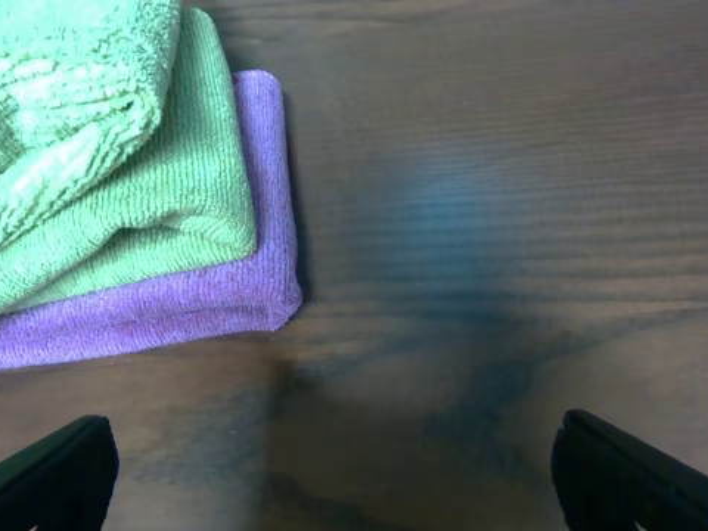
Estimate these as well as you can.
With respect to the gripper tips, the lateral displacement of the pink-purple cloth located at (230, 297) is 3.3 centimetres to the left.
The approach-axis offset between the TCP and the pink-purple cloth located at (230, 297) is 7.7 centimetres.
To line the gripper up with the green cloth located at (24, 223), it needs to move 8.7 centimetres to the left.
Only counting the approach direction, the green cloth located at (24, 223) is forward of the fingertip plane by 5.9 centimetres.
